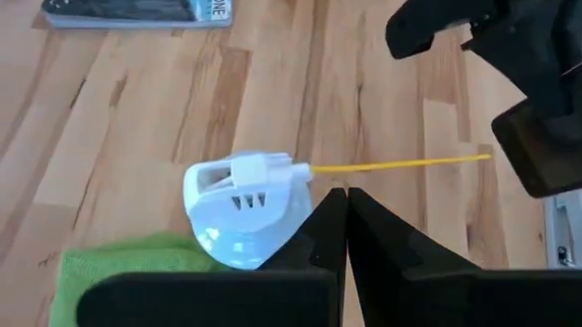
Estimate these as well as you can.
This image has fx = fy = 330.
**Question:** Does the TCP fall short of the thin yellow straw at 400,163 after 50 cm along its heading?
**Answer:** no

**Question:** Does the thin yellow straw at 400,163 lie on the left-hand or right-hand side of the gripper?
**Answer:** right

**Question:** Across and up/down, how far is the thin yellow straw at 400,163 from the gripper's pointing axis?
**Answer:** 8.6 cm right; 9.2 cm down

